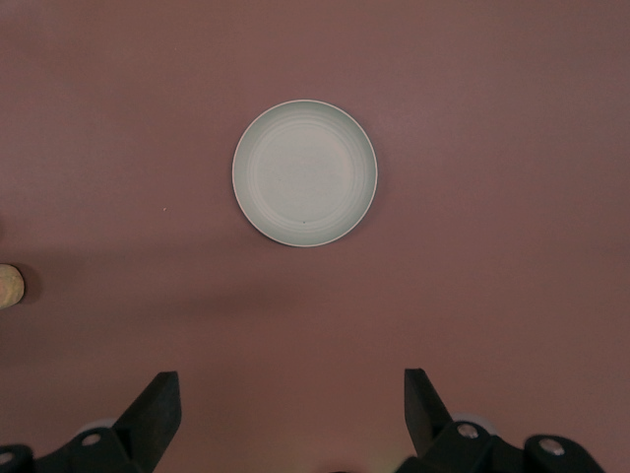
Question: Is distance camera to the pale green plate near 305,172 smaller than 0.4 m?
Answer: No

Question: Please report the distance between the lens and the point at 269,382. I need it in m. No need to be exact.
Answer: Approximately 0.67 m

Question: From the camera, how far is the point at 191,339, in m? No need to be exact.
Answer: Approximately 0.65 m

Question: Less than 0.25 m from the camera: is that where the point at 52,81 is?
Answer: No

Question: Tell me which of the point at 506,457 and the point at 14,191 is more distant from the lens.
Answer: The point at 14,191

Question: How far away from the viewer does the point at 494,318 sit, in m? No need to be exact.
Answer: Approximately 0.65 m

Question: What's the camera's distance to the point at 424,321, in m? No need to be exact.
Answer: Approximately 0.65 m

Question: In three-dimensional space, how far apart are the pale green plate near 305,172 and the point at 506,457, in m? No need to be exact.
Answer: Approximately 0.54 m

